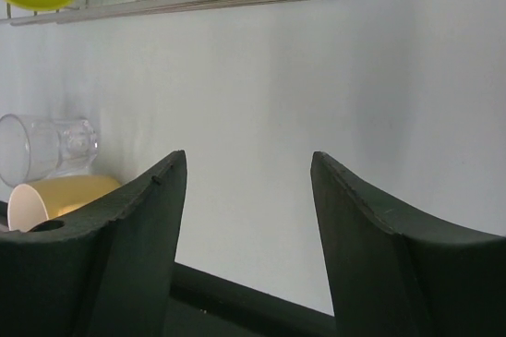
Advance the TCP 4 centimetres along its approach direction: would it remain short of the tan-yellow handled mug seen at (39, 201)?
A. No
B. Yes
B. Yes
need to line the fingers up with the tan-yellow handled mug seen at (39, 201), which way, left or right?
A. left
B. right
A. left
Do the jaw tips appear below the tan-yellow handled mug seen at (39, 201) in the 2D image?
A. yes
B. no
B. no
